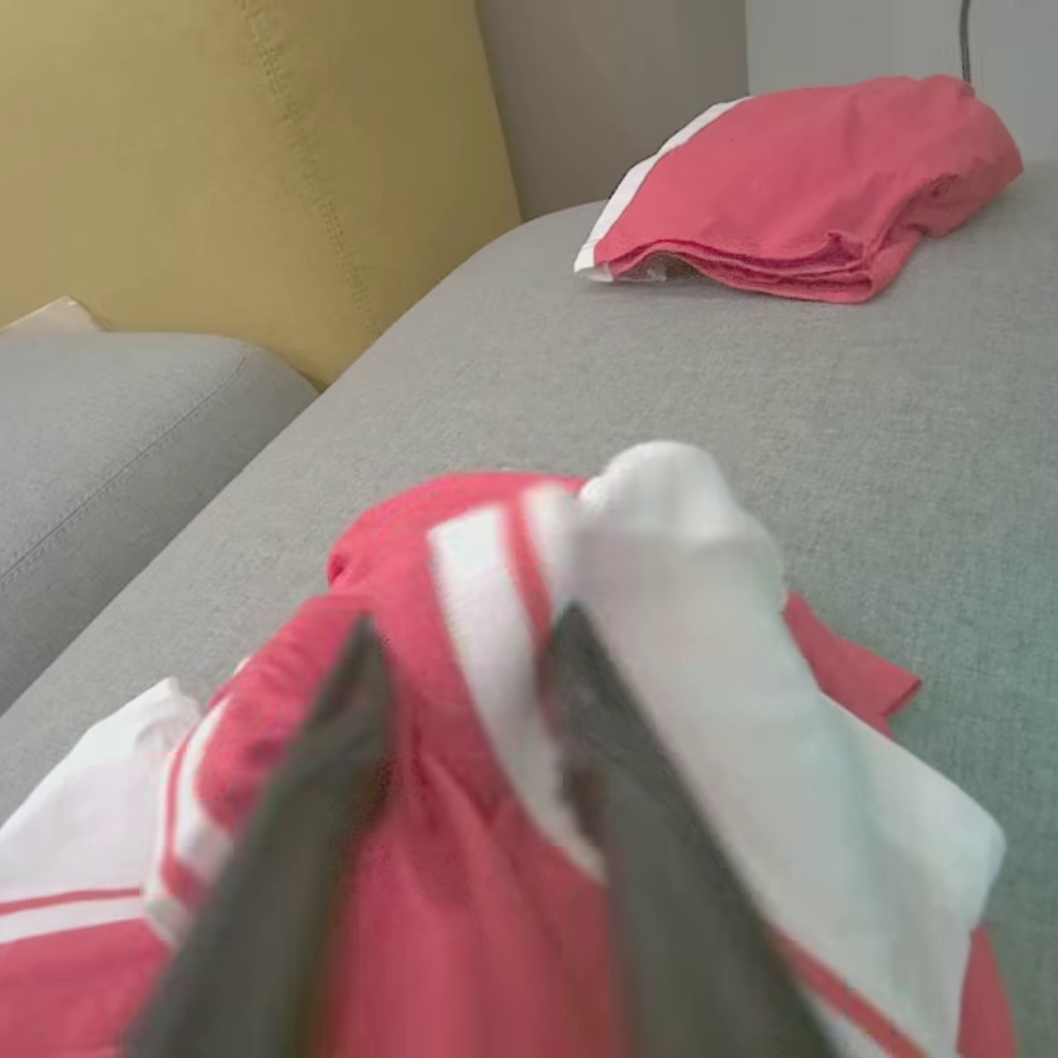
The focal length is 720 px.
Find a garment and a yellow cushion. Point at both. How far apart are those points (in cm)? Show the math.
Garment: pixel (792, 196), depth: about 34.1 cm
Yellow cushion: pixel (204, 163), depth: about 56.6 cm
Difference across the image: about 39.3 cm
Depth difference = 56.6 - 34.1 = 22.5 cm
Total distance = sqrt(difference across the image^2 + depth difference^2) = sqrt(39.3^2 + 22.5^2) = 45.3 cm
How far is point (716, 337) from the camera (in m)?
0.317
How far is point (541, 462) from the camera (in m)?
0.283
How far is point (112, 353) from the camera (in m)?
0.645
